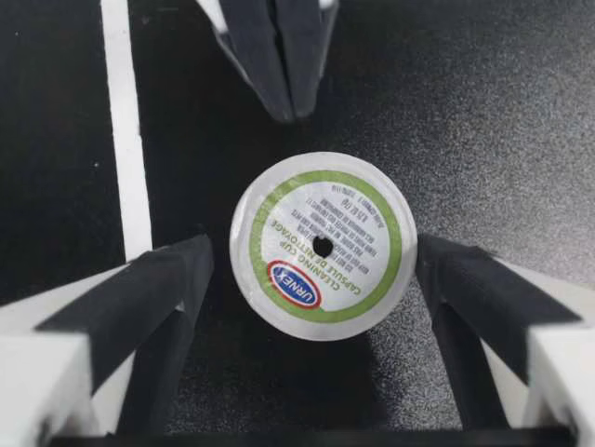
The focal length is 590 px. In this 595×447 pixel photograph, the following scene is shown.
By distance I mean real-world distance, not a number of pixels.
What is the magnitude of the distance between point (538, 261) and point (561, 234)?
0.01m

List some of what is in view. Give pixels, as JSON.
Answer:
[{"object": "coffee capsule", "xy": [323, 247]}]

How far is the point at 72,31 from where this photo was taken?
0.19 metres

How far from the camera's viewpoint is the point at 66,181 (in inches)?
7.31

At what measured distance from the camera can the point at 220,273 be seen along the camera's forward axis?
0.18 metres

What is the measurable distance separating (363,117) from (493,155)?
0.138ft

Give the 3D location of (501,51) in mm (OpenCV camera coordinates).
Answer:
(60, -55, 192)

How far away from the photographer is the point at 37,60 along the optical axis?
0.19 meters

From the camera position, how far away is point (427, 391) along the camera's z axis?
0.573ft

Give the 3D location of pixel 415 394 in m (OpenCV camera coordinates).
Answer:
(0.029, 0.051, 0.175)

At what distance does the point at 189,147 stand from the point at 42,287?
62mm

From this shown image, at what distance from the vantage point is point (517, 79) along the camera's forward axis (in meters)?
0.19

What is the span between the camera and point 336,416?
175mm

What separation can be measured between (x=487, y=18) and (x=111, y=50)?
0.12 m

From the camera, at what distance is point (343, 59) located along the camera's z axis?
191 mm
